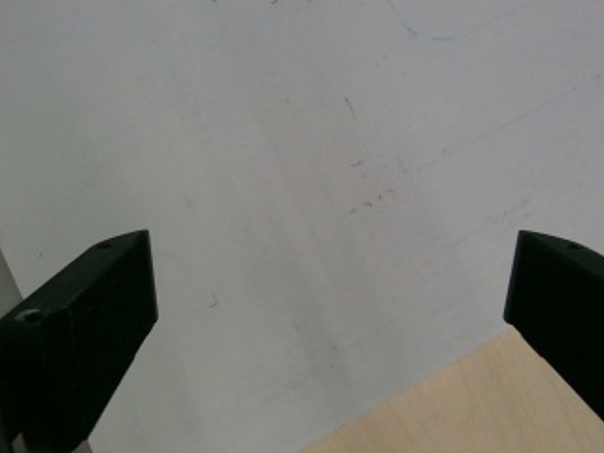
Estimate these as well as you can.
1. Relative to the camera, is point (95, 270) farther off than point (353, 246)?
No
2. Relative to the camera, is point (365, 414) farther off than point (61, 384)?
Yes
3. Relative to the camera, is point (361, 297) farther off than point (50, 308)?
Yes
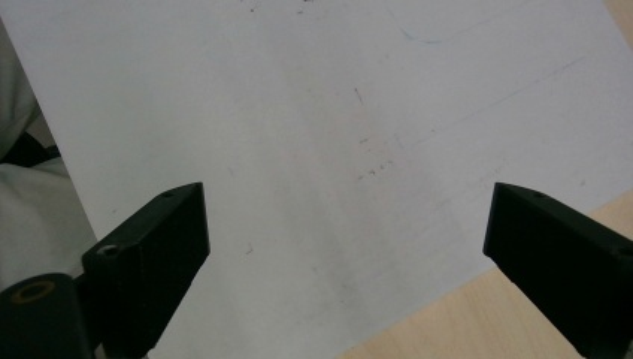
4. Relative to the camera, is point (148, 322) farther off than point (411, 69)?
No
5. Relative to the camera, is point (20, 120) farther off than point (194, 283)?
Yes
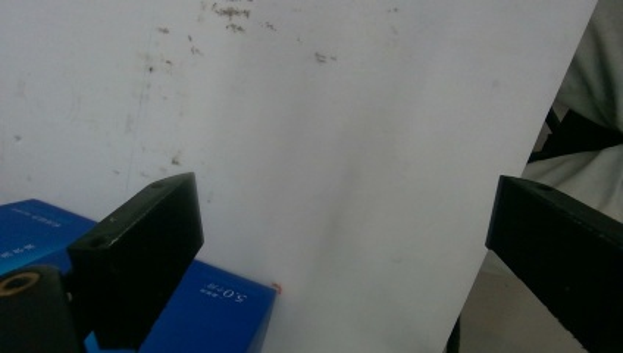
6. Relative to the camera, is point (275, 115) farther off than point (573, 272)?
Yes
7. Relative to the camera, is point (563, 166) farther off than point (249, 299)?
Yes
